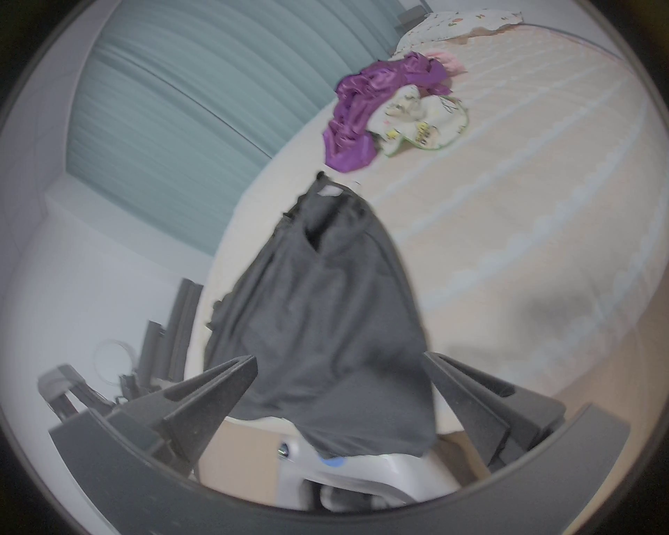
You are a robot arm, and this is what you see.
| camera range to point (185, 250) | 196.2 cm |
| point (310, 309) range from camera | 21.2 cm |
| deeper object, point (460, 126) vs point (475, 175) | point (460, 126) |
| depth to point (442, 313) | 12.4 cm |
